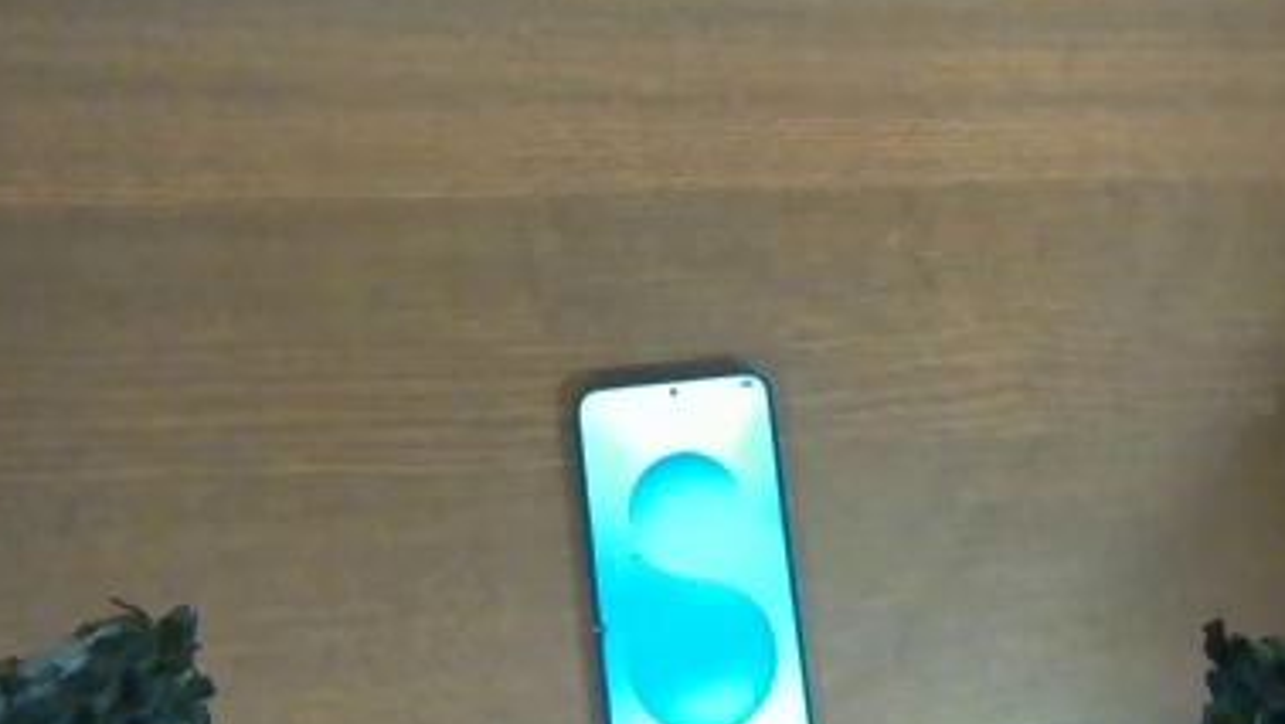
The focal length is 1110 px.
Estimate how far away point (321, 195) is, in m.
0.414
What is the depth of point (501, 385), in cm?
41.5
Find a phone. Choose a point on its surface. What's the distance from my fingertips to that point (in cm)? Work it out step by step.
Where the fingertips would meet: pixel (715, 685), depth ≈ 9.5 cm
Phone: pixel (681, 467), depth ≈ 41.3 cm
Ahead = object depth - fingertip depth = 41.3 - 9.5 = 31.8 cm
Right of the fingertips ≈ -1.6 cm
Down from the fingertips ≈ 3.1 cm
Total distance = sqrt(ahead^2 + right^2 + down^2) = sqrt(31.8^2 + (-1.6)^2 + 3.1^2) = 32.0 cm
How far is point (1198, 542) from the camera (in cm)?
46.1
